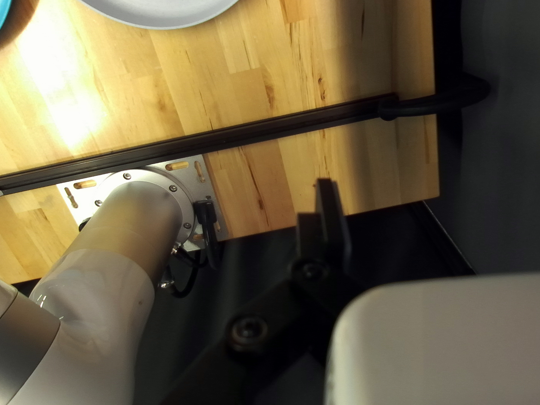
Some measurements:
From the lens, the point at 0,144 is about 19 inches away.
From the lens, the point at 399,149 is about 19 inches away.
From the lens, the point at 139,234 is about 16 inches away.
From the lens, the point at 8,320 is about 10 inches away.
From the lens, the point at 359,139 is about 19 inches away.
The direct distance between the point at 496,337 and the point at 139,234 works out to 15 inches.
